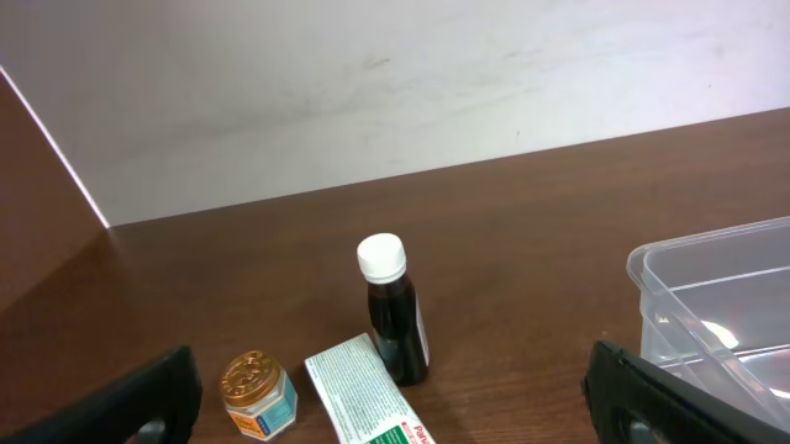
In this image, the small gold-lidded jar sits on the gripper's left.
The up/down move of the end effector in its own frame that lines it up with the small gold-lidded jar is 14 centimeters down.
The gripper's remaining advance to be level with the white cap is 14 centimeters.
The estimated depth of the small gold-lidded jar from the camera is 26 centimeters.
